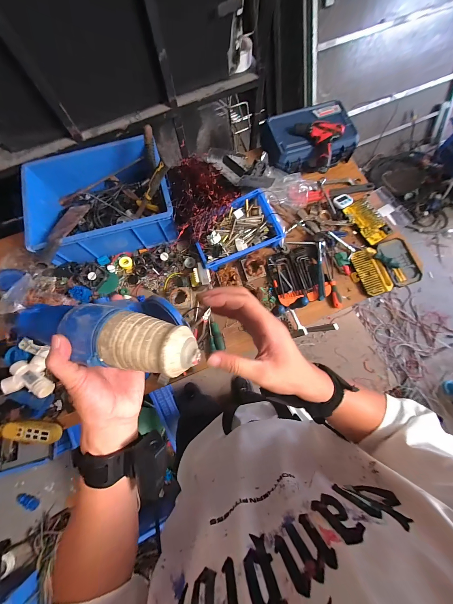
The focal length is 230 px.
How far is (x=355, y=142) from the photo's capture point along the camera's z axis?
0.933 meters

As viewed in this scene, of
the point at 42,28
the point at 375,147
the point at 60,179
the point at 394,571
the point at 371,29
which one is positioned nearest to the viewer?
the point at 394,571

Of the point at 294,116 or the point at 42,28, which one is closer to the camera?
the point at 42,28

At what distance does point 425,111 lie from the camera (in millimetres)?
1837

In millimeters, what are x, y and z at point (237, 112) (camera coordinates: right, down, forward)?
(63, -1076, 1290)

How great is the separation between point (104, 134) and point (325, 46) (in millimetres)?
1461

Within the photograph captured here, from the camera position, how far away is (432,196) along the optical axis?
5.984 feet

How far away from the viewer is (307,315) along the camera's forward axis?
90.8 centimetres

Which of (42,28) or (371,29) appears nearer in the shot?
(42,28)

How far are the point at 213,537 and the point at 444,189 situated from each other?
261.4 centimetres

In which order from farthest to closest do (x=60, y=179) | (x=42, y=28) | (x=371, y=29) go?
(x=371, y=29), (x=60, y=179), (x=42, y=28)

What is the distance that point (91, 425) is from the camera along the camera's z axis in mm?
242

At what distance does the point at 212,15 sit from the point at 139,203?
2.040 feet

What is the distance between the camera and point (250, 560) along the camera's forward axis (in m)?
0.213

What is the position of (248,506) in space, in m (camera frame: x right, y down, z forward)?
(0.027, 0.249, 0.277)

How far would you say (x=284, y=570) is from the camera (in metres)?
0.199

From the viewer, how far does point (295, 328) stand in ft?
2.681

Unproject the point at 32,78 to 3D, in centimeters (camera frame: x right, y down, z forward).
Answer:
(-56.0, -64.4, 65.8)

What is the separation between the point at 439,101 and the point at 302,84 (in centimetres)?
126.7

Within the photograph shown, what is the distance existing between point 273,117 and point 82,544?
1304 mm

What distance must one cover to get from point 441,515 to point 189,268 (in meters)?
0.827

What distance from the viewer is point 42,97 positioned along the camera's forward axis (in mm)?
711
